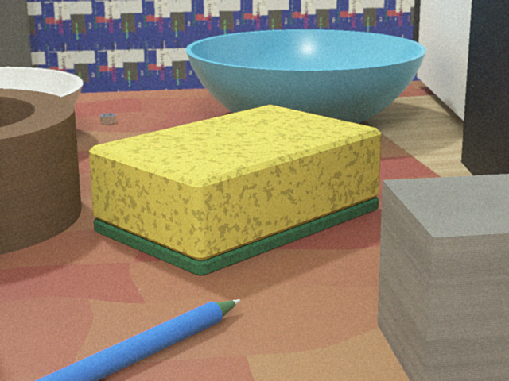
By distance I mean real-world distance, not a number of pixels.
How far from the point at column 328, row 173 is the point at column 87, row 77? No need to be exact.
3.18 m
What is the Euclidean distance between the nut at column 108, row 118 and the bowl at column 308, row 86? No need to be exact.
0.14 m
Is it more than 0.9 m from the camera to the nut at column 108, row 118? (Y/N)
N
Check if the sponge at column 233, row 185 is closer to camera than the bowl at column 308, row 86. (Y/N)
Y
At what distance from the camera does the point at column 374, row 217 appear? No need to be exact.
0.42 m
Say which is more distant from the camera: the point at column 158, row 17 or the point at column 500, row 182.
the point at column 158, row 17
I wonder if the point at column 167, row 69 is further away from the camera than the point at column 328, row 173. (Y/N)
Y
